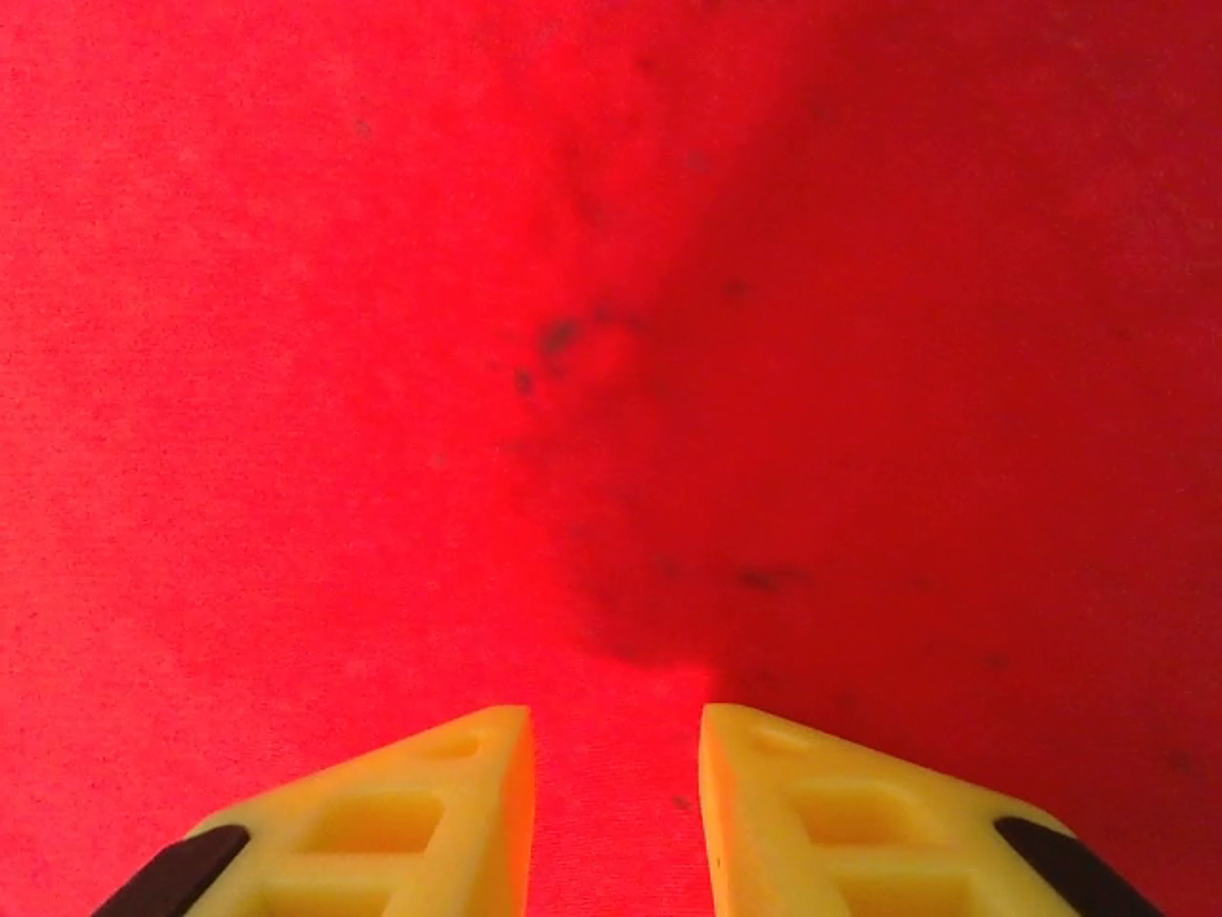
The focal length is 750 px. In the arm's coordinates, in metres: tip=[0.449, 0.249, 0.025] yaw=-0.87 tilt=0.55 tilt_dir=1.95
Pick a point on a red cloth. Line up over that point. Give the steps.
Red cloth: at (608, 363)
Where the gripper would land: (653, 700)
Gap right in the image ~ -0.005 m
Gap up in the image ~ 0.046 m
Image right, in the arm's axes = (cos(yaw), sin(yaw)) = (cos(-0.87), sin(-0.87)) = (0.645, -0.764)
Image up, in the arm's axes = (-sin(yaw), cos(yaw)) = (0.764, 0.645)
Move = gap right * image right + gap up * image up = -0.005 * (0.645, -0.764) + 0.046 * (0.764, 0.645) = (0.032, 0.033) m
New position = tip + move = (0.449, 0.249) + (0.032, 0.033) = (0.481, 0.282) m
Length of the move = sqrt(0.032**2 + 0.033**2) = 0.046 m
Lined up already (within 0.02 m)? 0.046 >= 0.02, so no
